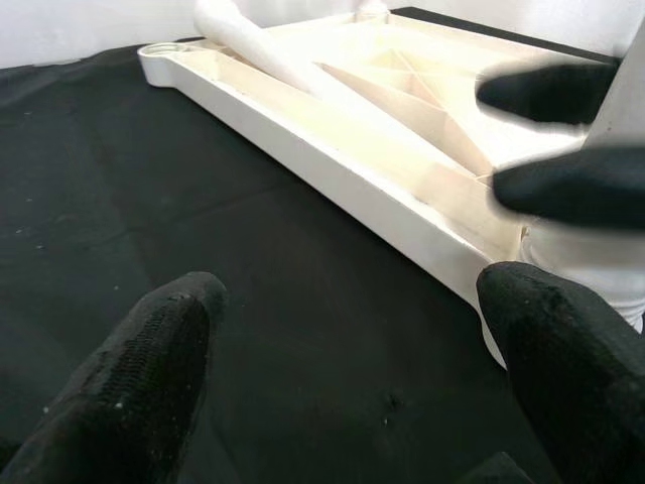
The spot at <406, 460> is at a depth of 16.0 centimetres.
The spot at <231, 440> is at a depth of 17.1 centimetres.
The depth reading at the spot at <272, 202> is 29.1 centimetres.
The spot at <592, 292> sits 7.4 centimetres from the camera.
